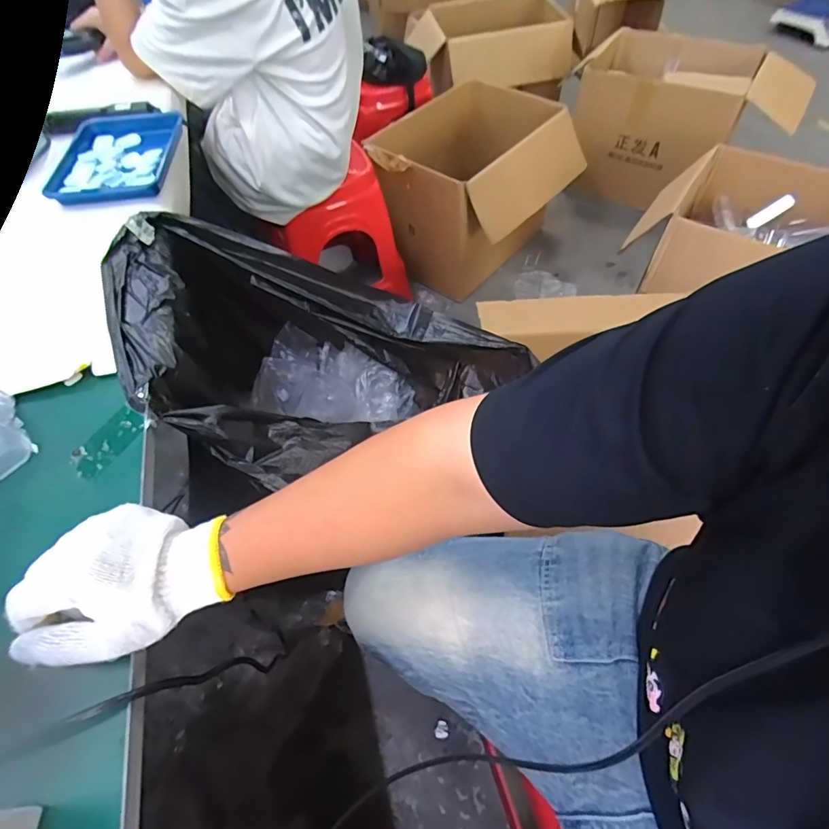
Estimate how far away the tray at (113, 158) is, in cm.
71.6
